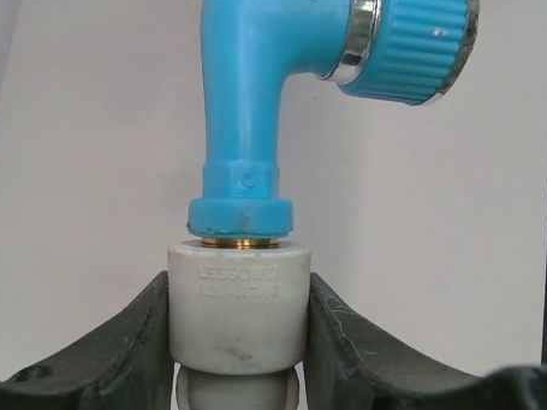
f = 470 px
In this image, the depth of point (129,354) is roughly 3 inches.
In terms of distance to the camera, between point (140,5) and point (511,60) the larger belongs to point (140,5).
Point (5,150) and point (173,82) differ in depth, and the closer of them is point (173,82).
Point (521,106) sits 13 inches from the camera.
